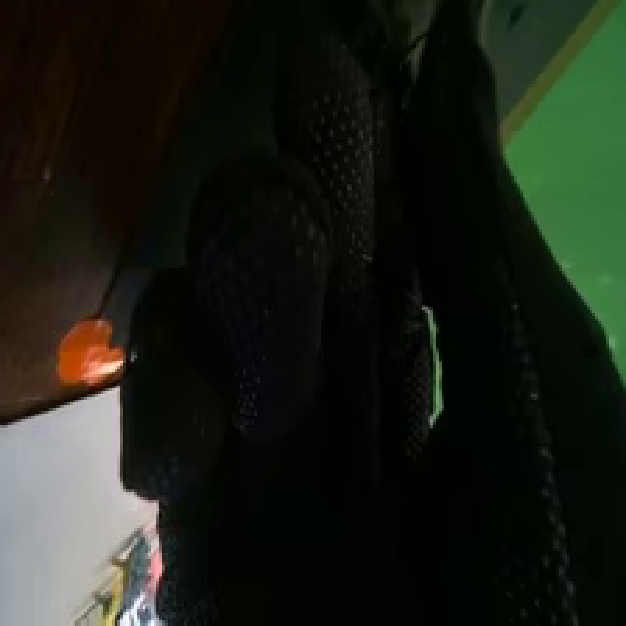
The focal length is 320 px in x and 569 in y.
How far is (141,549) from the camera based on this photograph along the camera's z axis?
0.276 meters
